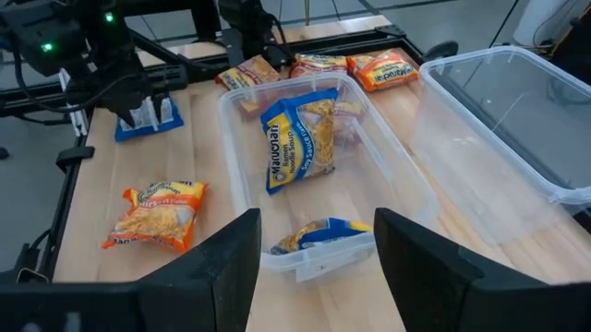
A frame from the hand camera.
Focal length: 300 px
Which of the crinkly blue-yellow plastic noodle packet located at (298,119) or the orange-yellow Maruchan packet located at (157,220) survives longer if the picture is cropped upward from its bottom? the crinkly blue-yellow plastic noodle packet
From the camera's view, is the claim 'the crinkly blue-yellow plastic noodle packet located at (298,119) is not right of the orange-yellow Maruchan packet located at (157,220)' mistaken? yes
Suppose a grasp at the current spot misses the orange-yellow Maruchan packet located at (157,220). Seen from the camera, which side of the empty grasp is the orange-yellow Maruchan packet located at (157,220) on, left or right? left
